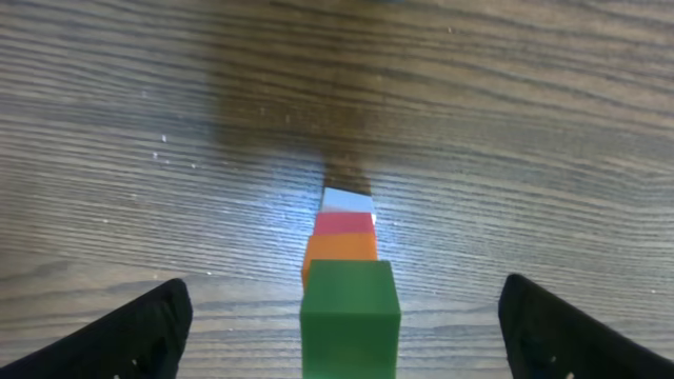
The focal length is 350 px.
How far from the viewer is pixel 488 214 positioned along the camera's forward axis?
188 millimetres

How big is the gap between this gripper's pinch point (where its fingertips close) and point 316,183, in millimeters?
93

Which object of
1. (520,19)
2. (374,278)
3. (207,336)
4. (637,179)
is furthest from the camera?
(207,336)

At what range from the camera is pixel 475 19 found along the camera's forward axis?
0.523ft

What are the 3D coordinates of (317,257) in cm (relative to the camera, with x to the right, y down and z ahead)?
(-0.6, 2.2, 11.9)

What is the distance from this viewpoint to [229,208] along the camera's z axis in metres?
0.190

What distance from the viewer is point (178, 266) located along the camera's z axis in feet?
0.661

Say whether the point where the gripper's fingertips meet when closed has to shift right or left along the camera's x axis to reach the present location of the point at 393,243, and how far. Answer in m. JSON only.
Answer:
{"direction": "right", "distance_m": 0.032}

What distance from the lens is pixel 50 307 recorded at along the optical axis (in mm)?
212

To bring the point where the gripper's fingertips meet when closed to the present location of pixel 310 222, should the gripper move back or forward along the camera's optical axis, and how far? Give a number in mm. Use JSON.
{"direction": "forward", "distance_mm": 92}

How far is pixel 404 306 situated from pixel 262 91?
0.147 metres

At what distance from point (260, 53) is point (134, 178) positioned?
0.096 metres

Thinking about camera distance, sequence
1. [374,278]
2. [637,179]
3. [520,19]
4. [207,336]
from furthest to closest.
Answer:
1. [207,336]
2. [637,179]
3. [520,19]
4. [374,278]

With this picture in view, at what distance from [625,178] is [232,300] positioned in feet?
0.752

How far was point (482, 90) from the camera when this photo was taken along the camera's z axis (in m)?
0.169

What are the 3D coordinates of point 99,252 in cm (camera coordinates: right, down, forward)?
(-13.7, 3.4, 19.9)

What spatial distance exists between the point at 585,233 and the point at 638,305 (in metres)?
0.063

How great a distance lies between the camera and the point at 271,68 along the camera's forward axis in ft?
0.550

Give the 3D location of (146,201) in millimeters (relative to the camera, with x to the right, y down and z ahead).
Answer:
(-104, 5, 189)

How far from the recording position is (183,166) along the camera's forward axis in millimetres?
183

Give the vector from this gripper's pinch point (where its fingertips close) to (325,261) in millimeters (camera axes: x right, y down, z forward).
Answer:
(-3, -8, 13)

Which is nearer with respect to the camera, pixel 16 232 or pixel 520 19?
pixel 520 19

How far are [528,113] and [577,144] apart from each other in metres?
0.032

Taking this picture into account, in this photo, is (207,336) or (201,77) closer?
(201,77)

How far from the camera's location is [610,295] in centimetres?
20.2

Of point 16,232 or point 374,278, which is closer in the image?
point 374,278

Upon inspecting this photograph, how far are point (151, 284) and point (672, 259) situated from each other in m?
0.303
